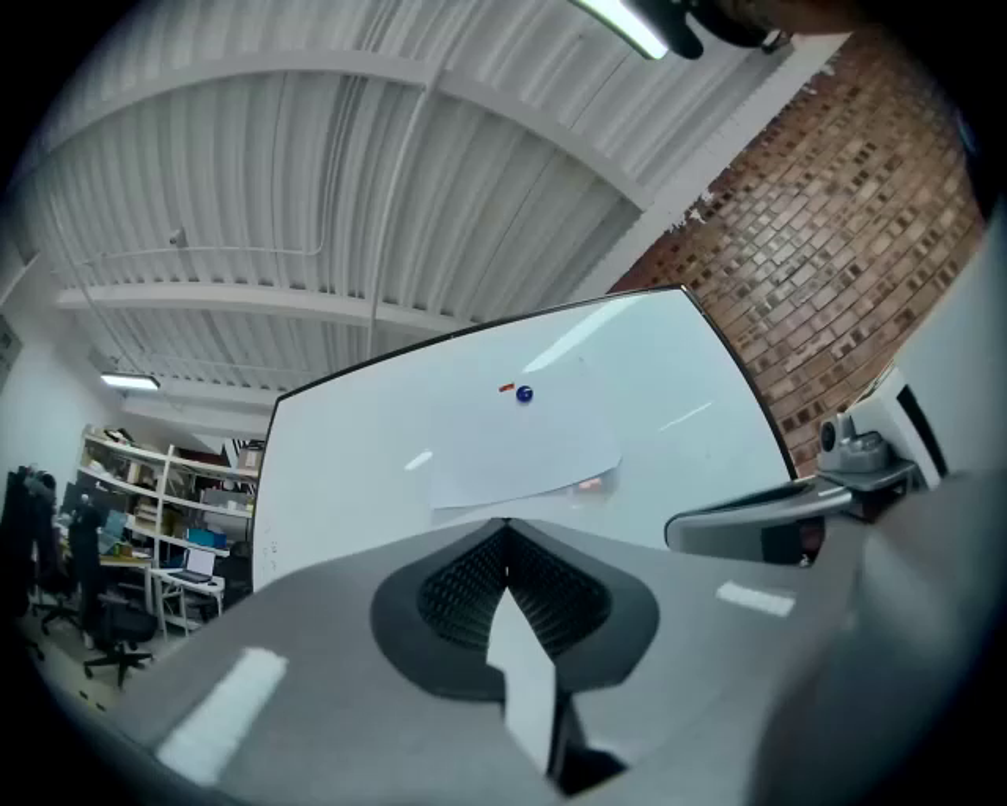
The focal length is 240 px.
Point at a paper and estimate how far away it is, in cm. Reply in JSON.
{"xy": [497, 446], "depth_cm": 38.2}
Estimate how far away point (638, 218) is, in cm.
128.2
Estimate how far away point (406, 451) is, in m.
0.420
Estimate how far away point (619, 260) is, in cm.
138.0
